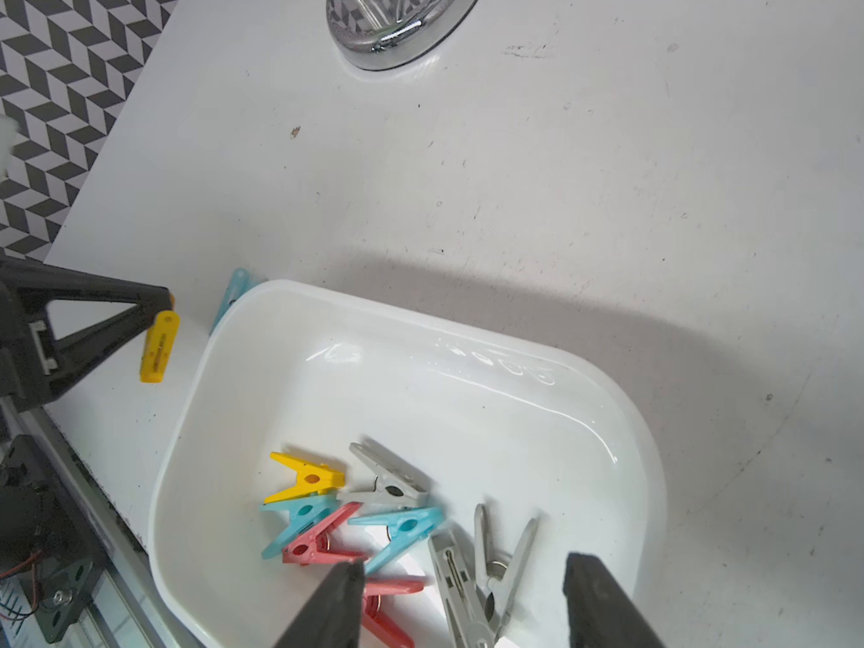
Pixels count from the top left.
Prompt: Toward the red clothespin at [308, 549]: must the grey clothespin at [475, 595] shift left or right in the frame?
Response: left

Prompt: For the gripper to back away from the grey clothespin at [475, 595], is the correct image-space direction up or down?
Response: up

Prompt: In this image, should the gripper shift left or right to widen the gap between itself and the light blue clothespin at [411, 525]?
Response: right

